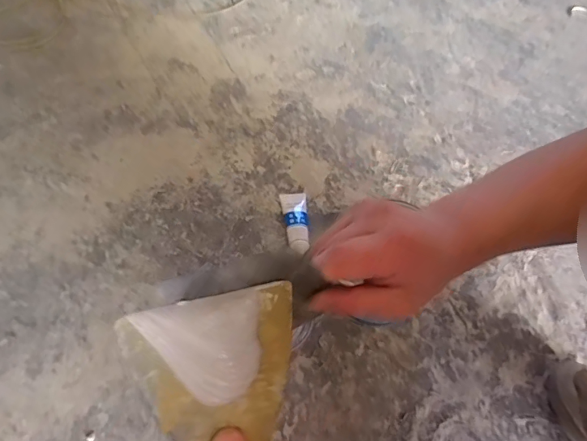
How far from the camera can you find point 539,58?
1245 millimetres

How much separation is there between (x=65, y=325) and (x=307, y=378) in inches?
15.93

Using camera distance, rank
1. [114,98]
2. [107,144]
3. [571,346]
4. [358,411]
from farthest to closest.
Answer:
[114,98], [107,144], [571,346], [358,411]

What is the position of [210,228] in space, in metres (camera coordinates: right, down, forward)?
(-0.159, 0.014, 0.859)

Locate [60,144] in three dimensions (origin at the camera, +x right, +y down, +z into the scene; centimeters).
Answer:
(-49.5, -16.2, 95.9)

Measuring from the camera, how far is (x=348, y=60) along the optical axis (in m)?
1.187

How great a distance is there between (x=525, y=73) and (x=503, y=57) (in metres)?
0.079

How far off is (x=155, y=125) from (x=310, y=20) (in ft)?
1.833

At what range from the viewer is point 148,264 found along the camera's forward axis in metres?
0.811

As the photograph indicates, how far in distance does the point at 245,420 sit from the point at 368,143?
0.826 metres

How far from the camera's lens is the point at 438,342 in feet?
2.516

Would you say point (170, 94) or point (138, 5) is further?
point (138, 5)

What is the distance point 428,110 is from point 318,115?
0.887ft

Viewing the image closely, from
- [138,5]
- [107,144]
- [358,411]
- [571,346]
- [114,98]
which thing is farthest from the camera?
[138,5]

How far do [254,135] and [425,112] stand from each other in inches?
16.54

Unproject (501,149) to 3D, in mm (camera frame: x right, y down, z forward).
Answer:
(470, -159, 1014)

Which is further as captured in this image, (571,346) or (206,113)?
(206,113)

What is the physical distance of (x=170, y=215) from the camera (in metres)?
0.872

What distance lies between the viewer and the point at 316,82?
44.34 inches

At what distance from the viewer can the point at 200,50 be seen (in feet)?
3.797

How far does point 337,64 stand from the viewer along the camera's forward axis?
117.3 cm

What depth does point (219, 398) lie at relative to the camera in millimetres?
242

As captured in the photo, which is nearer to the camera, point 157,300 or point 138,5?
point 157,300
